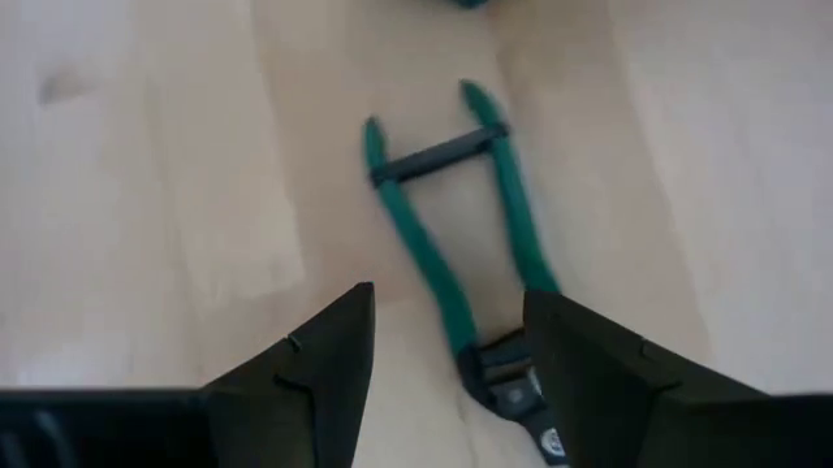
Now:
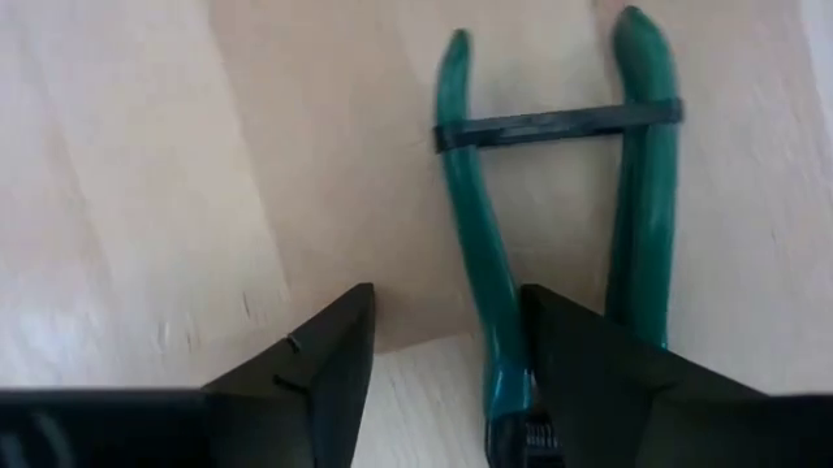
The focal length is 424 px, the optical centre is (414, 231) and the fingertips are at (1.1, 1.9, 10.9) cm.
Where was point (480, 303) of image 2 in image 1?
[426, 274]
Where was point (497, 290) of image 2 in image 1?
[435, 269]
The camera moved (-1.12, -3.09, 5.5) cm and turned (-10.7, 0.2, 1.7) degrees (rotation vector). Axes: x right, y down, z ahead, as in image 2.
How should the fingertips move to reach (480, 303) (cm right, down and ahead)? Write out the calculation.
Match in image 1: (426, 274)
Lens distortion: small
Without the rotation = (426, 274) rotated by (10.7, -0.2, -1.7) degrees = (425, 194)
Parallax in y = 194 − 303 = -109 px
Pixels from centre = 194 − 231 = -37 px
Depth = (focal length × move down − pixels from centre × move ahead) / parallax = (424 × (-3.09) − (-37) × 5.5) / (-109) = (-1310.16 − (-203.5)) / (-109) = -1106.66 / (-109) = 10.2 cm
Right of the camera = (x − centre x) × depth / focal length = (480 − 414) × 10.2 / 424 = 1.6 cm
Down from the camera = (y − centre y) × depth / focal length = (303 − 231) × 10.2 / 424 = 1.7 cm
From the fingertips = (right, down, depth) − fingertips = (1.6, 1.7, 10.2) − (1.1, 1.9, 10.9) = (0.5, -0.2, -0.7) cm
Between the fingers? yes
